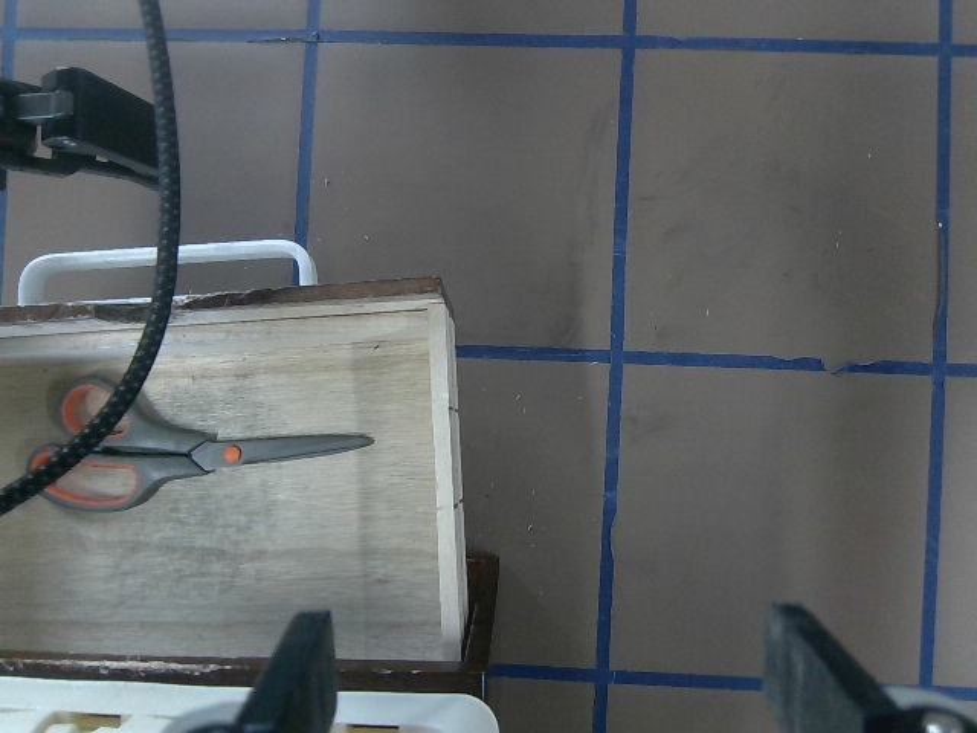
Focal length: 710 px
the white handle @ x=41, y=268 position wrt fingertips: Left 26.8 cm, up 8.9 cm, forward 24.6 cm.
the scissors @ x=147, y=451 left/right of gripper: Left.
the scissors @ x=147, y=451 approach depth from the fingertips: 25.4 cm.
